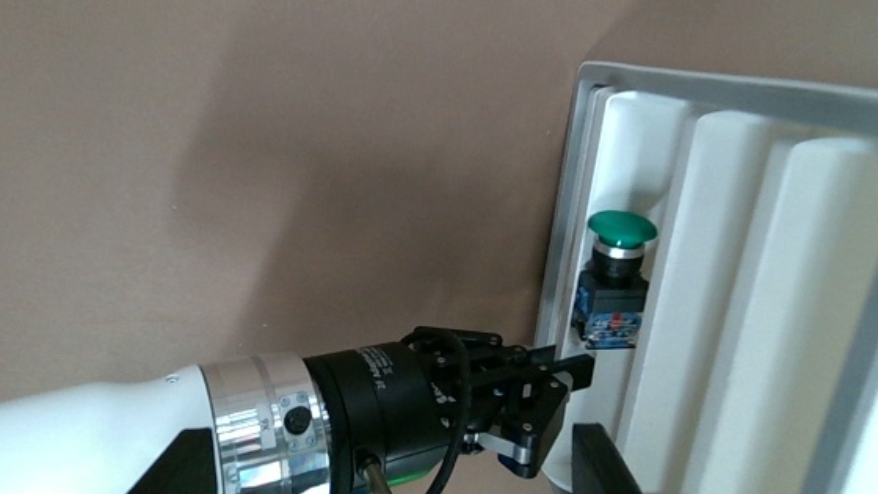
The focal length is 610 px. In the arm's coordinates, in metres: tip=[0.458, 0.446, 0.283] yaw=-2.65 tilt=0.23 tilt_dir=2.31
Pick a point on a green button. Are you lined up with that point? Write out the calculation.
Green button: pixel (615, 281)
Going straight down, the gripper lands at: (390, 170)
Error right in the picture ≈ 0.123 m
Error up in the picture ≈ -0.037 m
Picture right, in the arm's axes = (cos(yaw), sin(yaw)) = (cos(-2.65), sin(-2.65)) = (-0.882, -0.472)
Picture up, in the arm's axes = (-sin(yaw), cos(yaw)) = (0.472, -0.882)
Move = error right × picture right + error up × picture up = 0.123 × (-0.882, -0.472) + (-0.037) × (0.472, -0.882) = (-0.126, -0.025) m
Target = tip + move = (0.458, 0.446) + (-0.126, -0.025) = (0.332, 0.421) m
Length of the move = √((-0.126)² + (-0.025)²) = 0.128 m
Lined up (within 0.02 m)? 0.128 ≥ 0.02, so no
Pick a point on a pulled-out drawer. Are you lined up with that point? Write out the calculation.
Pulled-out drawer: pixel (745, 245)
Going straight down, the gripper lands at: (390, 170)
Error right in the picture ≈ 0.141 m
Error up in the picture ≈ 0.019 m, after correcting for the viewing angle (in raw pixels, the point is below the landing spot)
Picture right, in the arm's axes = (cos(yaw), sin(yaw)) = (cos(-2.65), sin(-2.65)) = (-0.882, -0.472)
Picture up, in the arm's axes = (-sin(yaw), cos(yaw)) = (0.472, -0.882)
Move = error right × picture right + error up × picture up = 0.141 × (-0.882, -0.472) + 0.019 × (0.472, -0.882) = (-0.115, -0.083) m
Target = tip + move = (0.458, 0.446) + (-0.115, -0.083) = (0.343, 0.363) m
Length of the move = √((-0.115)² + (-0.083)²) = 0.142 m
Lined up (within 0.02 m)? 0.142 ≥ 0.02, so no
